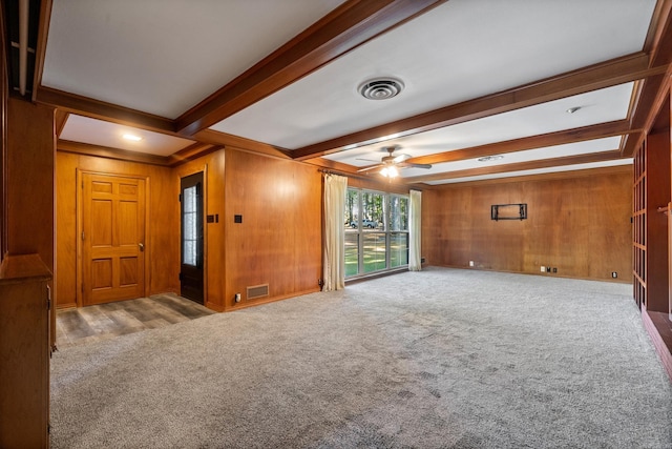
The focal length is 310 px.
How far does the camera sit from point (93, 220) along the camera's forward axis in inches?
181

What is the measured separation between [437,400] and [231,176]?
3595 mm

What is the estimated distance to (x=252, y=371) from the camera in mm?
2480

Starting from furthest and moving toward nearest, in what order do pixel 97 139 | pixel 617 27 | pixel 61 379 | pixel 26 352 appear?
pixel 97 139 → pixel 61 379 → pixel 617 27 → pixel 26 352

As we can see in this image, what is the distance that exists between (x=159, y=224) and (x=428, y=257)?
22.6 feet

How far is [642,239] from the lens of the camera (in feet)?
13.1

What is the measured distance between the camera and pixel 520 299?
16.1 ft

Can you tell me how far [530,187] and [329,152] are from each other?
5.58 m

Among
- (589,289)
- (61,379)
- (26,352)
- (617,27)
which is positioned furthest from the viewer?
(589,289)

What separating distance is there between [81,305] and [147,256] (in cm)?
108

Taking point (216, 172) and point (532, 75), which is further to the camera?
point (216, 172)

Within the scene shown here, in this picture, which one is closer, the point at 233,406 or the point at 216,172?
the point at 233,406

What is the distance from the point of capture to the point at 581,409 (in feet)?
6.45

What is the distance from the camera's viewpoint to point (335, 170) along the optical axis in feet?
19.4

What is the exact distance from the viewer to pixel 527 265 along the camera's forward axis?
24.4 feet

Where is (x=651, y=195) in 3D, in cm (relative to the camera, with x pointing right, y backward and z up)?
(372, -361, 35)

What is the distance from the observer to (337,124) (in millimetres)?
3695

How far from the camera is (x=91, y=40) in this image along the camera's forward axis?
204 cm

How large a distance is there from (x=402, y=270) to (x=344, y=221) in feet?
8.07

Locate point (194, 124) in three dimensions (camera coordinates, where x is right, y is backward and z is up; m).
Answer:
(-1.50, -3.26, 1.06)

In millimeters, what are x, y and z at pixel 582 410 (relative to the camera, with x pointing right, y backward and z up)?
(1570, -1955, -1185)

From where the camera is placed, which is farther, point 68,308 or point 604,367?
point 68,308

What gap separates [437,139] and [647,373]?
3.20m
